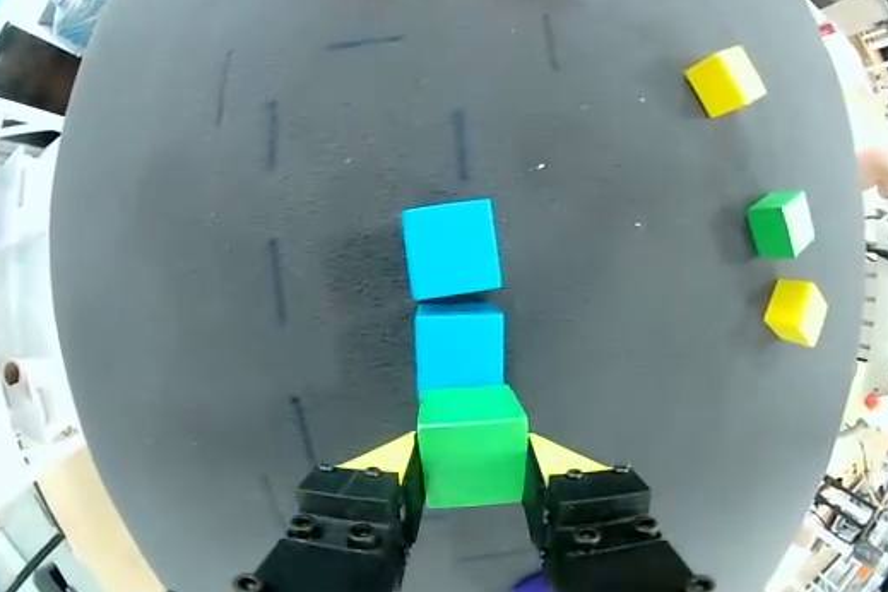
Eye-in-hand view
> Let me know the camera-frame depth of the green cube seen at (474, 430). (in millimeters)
91 millimeters
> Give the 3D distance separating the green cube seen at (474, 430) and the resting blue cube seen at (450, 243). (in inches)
2.3 inches
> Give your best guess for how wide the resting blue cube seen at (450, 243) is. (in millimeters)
30 millimeters
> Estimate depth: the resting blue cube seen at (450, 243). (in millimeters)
115 millimeters
